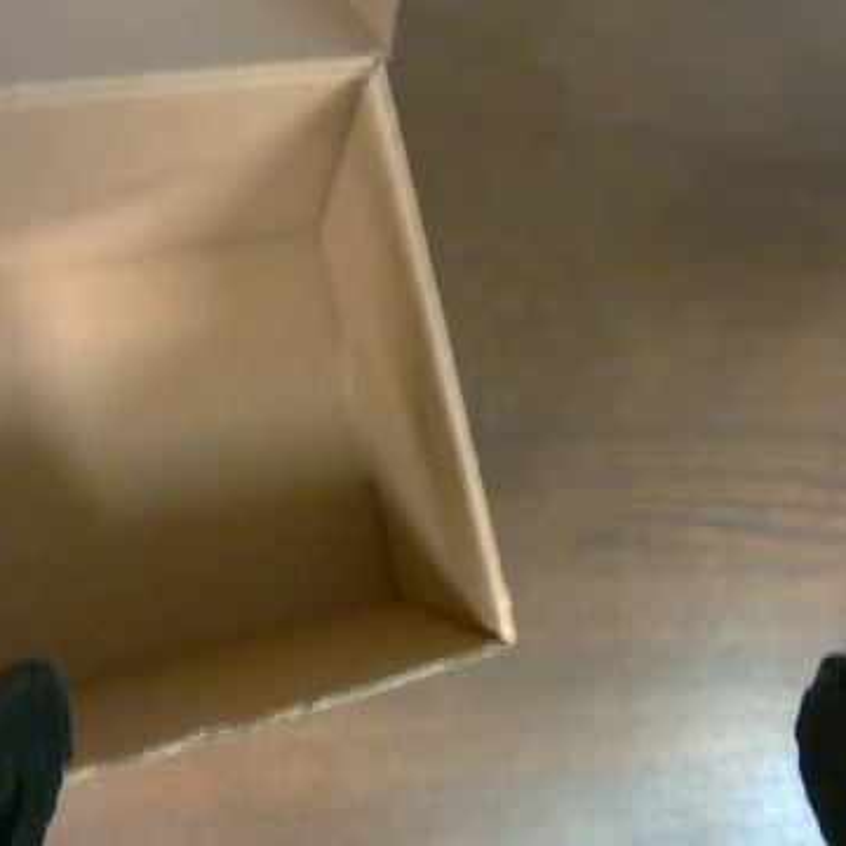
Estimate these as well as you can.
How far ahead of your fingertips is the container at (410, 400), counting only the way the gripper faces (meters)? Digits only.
0.111

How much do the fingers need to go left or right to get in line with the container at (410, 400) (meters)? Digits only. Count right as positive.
-0.009

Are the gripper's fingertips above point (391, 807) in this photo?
yes

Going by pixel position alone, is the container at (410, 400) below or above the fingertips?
above

